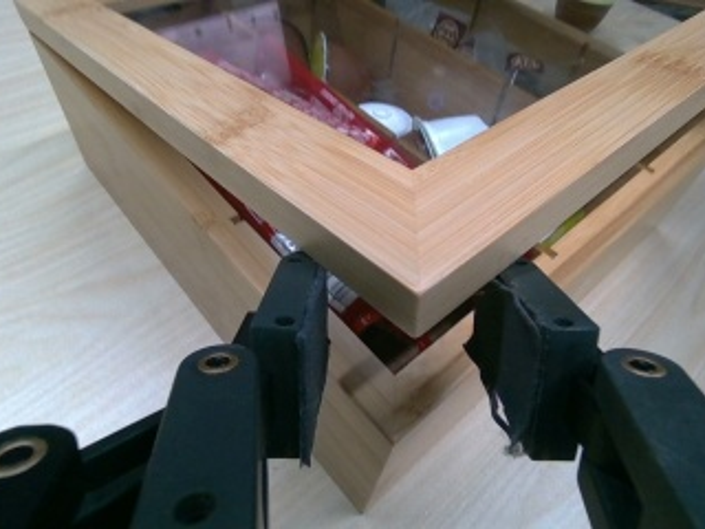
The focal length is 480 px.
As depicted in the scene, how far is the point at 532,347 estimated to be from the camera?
2.89 inches

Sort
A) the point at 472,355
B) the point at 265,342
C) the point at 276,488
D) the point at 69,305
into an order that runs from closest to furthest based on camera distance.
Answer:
the point at 265,342 < the point at 472,355 < the point at 276,488 < the point at 69,305

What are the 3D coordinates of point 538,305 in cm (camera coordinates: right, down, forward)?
(3.0, 0.7, 7.7)

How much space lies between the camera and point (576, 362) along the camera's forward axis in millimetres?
71

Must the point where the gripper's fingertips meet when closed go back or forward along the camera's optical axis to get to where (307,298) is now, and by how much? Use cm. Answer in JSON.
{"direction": "back", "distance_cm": 3.1}

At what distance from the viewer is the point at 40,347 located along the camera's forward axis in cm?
19.5

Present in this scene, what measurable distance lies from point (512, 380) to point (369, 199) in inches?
1.62

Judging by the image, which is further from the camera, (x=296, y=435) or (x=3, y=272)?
(x=3, y=272)

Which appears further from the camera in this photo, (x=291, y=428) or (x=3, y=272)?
(x=3, y=272)

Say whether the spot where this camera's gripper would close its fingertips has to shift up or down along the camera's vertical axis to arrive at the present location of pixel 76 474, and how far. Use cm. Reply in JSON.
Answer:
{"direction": "down", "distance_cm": 1.8}

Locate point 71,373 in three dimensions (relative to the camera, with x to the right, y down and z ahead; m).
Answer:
(-0.110, 0.043, 0.189)

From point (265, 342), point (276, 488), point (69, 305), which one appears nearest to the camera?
point (265, 342)

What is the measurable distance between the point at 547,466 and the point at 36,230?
9.88 inches

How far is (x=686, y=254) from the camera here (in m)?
0.256

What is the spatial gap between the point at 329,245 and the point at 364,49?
20.7cm

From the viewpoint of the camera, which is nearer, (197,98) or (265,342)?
(265,342)

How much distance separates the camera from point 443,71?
0.763 feet

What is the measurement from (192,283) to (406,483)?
113 millimetres

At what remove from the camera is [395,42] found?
0.246 metres

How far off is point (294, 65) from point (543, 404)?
175 mm

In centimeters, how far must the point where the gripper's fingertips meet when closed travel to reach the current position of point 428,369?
2.1

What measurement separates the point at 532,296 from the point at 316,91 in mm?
140

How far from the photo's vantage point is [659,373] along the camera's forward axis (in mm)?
66

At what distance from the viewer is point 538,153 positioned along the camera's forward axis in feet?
0.323

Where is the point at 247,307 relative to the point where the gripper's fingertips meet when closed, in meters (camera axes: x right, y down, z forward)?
(-0.043, 0.005, 0.027)

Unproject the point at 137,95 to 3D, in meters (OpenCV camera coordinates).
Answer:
(-0.061, -0.048, 0.136)

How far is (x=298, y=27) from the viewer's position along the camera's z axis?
0.267m
